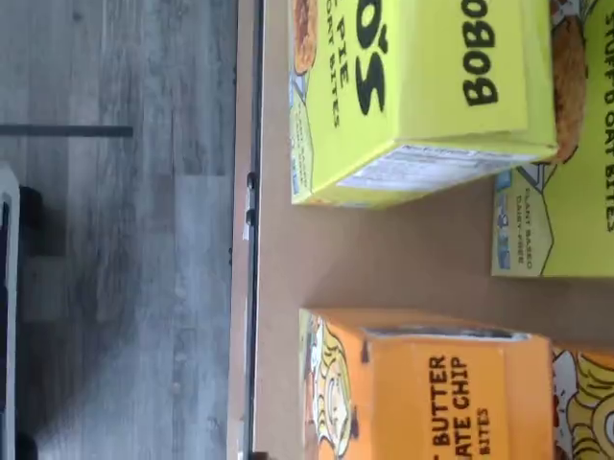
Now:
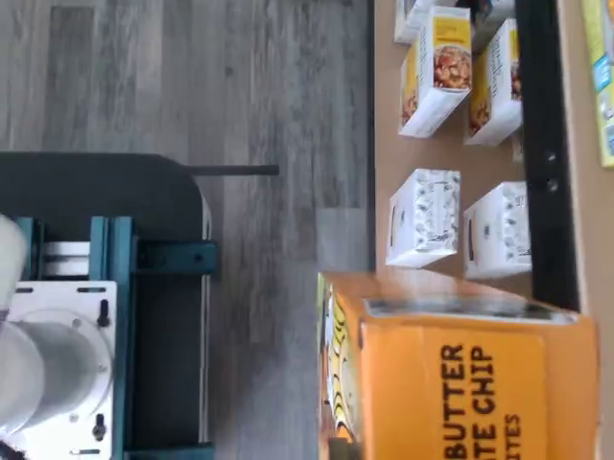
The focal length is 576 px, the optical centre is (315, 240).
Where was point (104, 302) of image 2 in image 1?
out of view
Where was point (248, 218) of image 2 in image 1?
[97, 185]
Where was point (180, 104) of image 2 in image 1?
[20, 53]
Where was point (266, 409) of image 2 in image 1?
[113, 390]
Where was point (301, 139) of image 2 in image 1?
[159, 97]
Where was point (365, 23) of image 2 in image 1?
out of view
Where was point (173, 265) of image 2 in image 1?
out of view
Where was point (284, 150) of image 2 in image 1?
[139, 110]
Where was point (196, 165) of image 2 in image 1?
[36, 124]
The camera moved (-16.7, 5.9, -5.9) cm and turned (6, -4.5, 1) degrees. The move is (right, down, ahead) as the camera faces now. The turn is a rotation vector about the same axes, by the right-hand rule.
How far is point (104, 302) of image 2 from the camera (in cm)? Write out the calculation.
In image 1: out of view, so can't triangulate
Estimated depth ≈ 63.1 cm
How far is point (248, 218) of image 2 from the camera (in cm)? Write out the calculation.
In image 1: (97, 185)
Lens distortion: small
Without the rotation = (97, 185) rotated by (-6, 4.5, -1) degrees = (148, 249)
Disparity in x = 148 - 248 = -100 px
Pixels from centre = 148 - 315 = -167 px
Depth = (focal length × move right - pixels from centre × move ahead) / disparity = (576 × (-16.7) - (-167) × (-5.9)) / (-100) = (-9619.2 - 985.3) / (-100) = -10604.5 / (-100) = 106.0 cm
